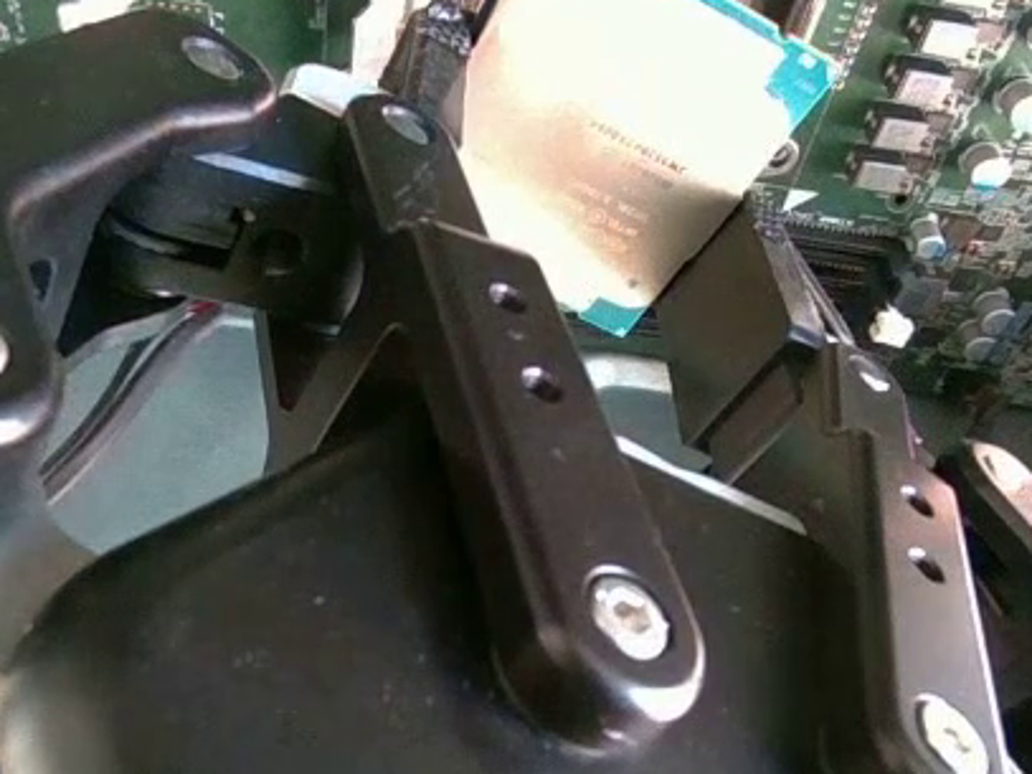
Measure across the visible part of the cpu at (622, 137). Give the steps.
True size ≈ 4.0 cm
Edge pixels: (475, 49), (733, 205)
Size in pixels = √((733 − 475)² + (205 − 49)²) = 301 px
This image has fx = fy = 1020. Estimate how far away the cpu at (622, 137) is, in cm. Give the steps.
Depth = focal length × true size / size in pixels = 1020 × 4.0 / 301 = 13.6 cm
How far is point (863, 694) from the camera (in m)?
0.068
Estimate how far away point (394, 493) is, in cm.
6.9
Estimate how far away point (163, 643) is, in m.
0.053
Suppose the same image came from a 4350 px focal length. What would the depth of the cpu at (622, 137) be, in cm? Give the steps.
Depth = focal length × true size / size in pixels = 4350 × 4.0 / 301 = 57.8 cm
